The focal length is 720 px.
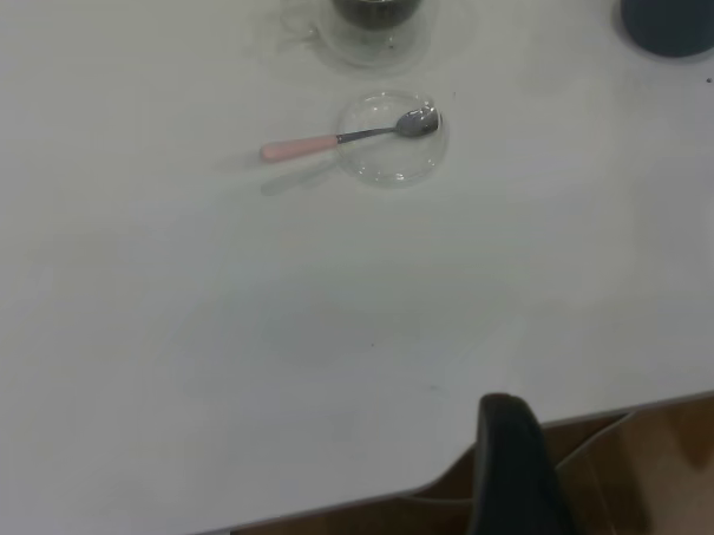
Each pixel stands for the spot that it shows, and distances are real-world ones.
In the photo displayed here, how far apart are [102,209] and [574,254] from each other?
0.34 metres

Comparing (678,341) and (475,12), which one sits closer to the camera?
(678,341)

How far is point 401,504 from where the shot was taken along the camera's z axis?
3.731 ft

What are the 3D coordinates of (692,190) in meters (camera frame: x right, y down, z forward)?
(0.242, -0.055, 0.526)

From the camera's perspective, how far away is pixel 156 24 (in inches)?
23.89

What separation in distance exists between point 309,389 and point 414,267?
0.370ft

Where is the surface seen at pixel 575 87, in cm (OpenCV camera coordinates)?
(17.0, -14.0, 56.8)

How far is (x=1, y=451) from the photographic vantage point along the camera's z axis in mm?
457

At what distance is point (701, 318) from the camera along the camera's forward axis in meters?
0.48

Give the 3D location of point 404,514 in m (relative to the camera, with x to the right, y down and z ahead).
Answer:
(0.074, 0.387, 1.130)

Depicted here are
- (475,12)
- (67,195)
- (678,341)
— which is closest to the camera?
(678,341)

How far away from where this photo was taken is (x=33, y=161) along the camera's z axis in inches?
21.69

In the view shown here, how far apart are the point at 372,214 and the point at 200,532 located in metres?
0.24

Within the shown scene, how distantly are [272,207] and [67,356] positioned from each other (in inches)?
6.76

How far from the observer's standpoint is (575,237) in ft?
1.68

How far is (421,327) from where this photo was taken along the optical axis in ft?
1.59

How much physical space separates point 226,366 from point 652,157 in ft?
1.13

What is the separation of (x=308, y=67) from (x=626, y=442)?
0.90m

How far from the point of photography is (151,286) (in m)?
0.51

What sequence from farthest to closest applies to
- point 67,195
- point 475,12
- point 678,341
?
point 475,12
point 67,195
point 678,341

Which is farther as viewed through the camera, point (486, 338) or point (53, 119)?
point (53, 119)

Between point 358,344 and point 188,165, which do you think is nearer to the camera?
point 358,344

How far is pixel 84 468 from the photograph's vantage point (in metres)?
0.45
